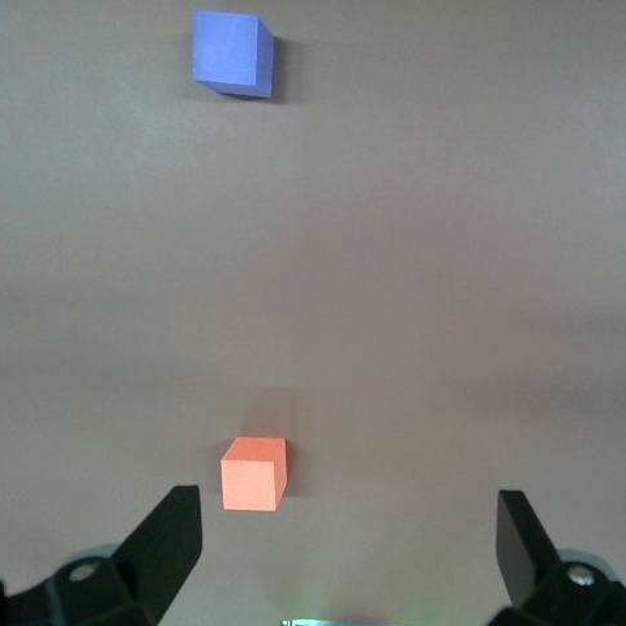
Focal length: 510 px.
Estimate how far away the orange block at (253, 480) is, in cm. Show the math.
True span ≈ 8.4 cm
Edges: (253, 437), (253, 510)
Span in pixels = 510 - 437 = 73 px
Distance from the camera = focal length · true span / span in pixels = 510 · 8.4 / 73 = 58.7 cm
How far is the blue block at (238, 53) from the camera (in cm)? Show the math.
True span ≈ 7.4 cm
Edges: (193, 52), (272, 55)
Span in pixels = √((272 - 193)² + (55 - 52)²) = 79 px
Distance from the camera = focal length · true span / span in pixels = 510 · 7.4 / 79 = 47.8 cm
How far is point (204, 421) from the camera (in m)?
0.617
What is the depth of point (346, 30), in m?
0.510
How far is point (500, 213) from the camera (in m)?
0.552
